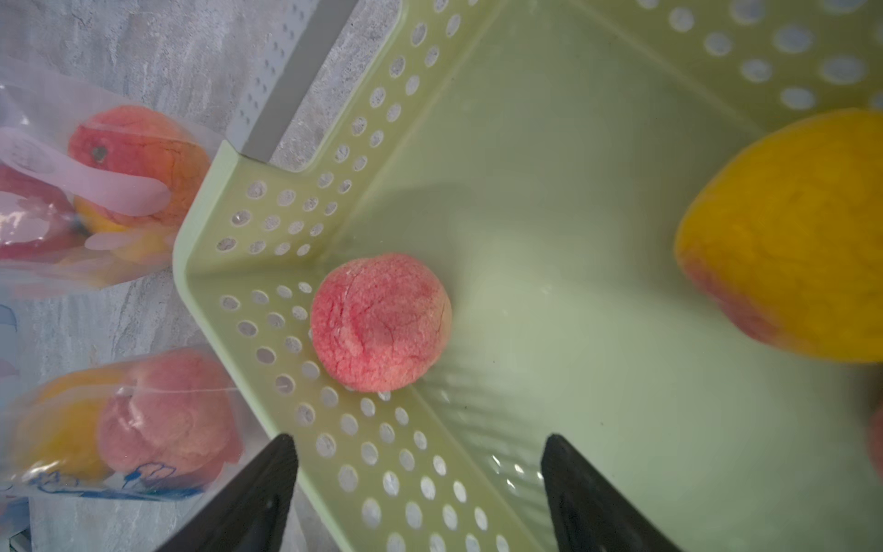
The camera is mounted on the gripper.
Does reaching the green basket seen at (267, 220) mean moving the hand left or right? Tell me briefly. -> Hmm, left.
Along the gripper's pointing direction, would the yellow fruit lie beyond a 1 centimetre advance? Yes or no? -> yes
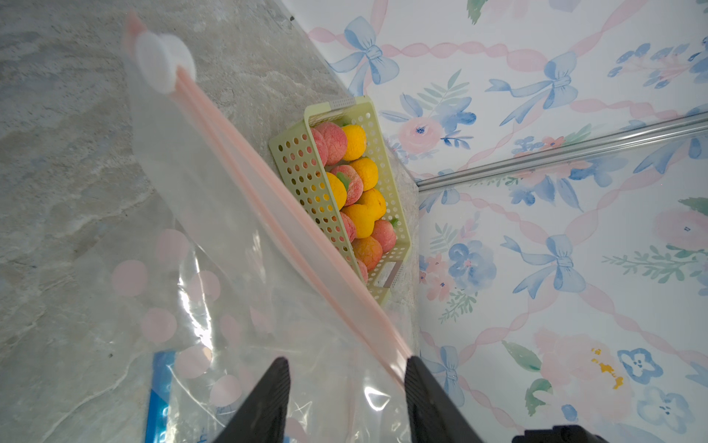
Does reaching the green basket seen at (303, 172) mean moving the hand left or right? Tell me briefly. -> Hmm, left.
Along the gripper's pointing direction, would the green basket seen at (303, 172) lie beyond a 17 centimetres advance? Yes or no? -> yes
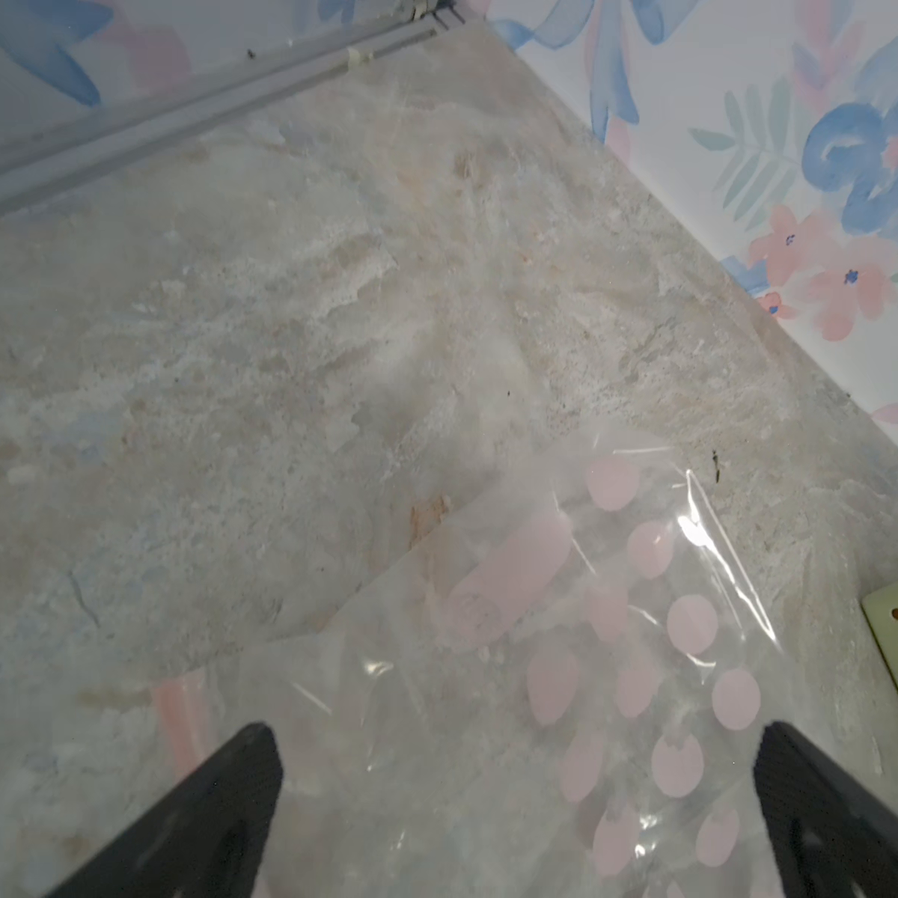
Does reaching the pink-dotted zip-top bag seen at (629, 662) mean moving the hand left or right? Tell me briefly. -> Hmm, right.
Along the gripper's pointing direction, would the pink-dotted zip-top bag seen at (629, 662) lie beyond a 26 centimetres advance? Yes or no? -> no
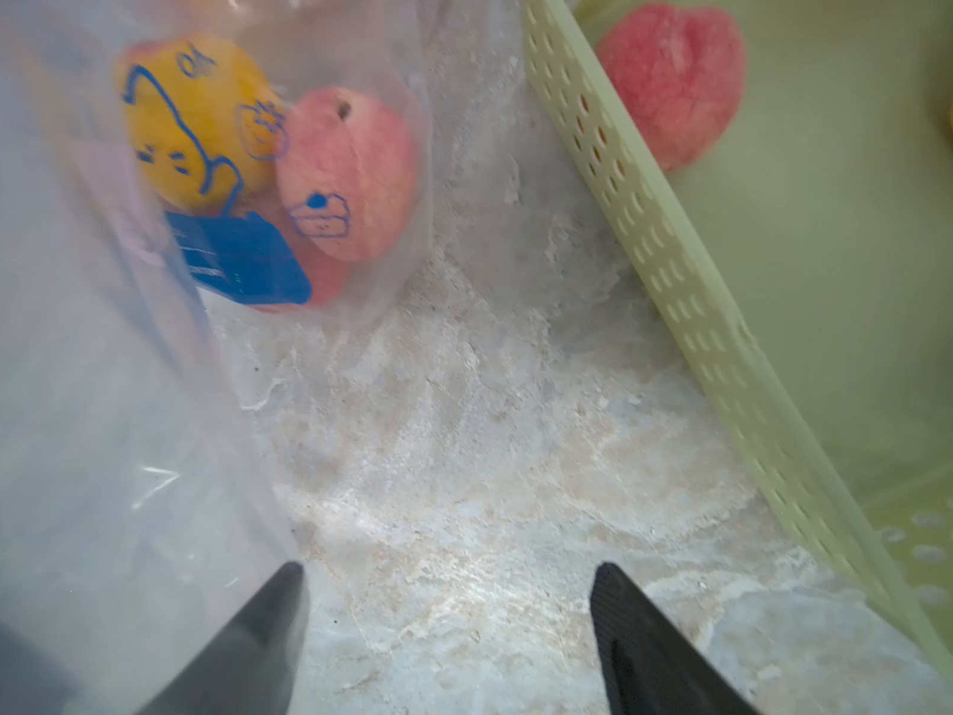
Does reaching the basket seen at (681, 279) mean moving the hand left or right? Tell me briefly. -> Hmm, right.
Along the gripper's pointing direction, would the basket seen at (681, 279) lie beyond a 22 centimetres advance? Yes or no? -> no
